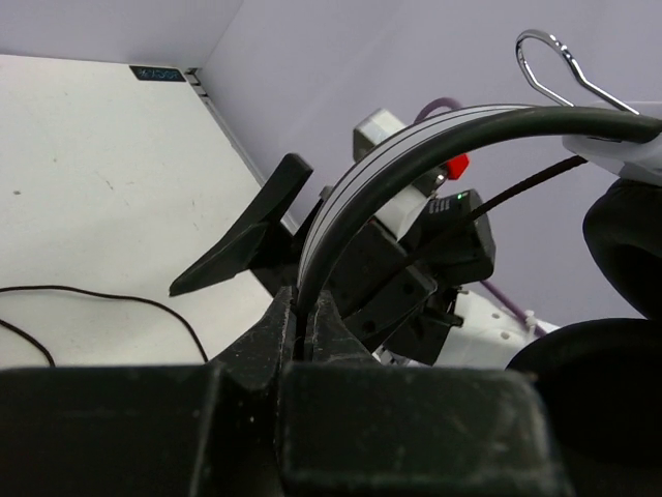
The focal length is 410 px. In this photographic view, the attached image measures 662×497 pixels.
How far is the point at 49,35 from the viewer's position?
586mm

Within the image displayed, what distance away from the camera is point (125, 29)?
0.655 meters

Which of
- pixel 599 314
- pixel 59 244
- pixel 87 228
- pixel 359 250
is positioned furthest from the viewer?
pixel 599 314

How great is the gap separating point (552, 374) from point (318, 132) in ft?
2.206

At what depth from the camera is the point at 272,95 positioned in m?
0.794

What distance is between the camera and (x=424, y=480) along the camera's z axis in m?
0.029

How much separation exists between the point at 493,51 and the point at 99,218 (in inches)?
23.66

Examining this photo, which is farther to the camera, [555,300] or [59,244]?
[555,300]

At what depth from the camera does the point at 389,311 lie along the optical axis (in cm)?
24.6

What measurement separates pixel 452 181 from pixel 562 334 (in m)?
0.535

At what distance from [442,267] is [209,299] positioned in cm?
37.1

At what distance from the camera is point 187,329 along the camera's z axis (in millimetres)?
542

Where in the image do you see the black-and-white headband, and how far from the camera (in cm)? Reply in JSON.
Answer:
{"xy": [414, 145], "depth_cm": 11.6}

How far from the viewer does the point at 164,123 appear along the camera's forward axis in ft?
2.300

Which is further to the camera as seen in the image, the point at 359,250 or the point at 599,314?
the point at 599,314

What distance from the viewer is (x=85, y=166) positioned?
22.07 inches

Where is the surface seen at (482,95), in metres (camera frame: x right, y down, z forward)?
(0.241, -0.237, 0.611)

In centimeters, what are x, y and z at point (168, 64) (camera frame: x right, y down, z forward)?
(-30.4, -36.7, 78.8)
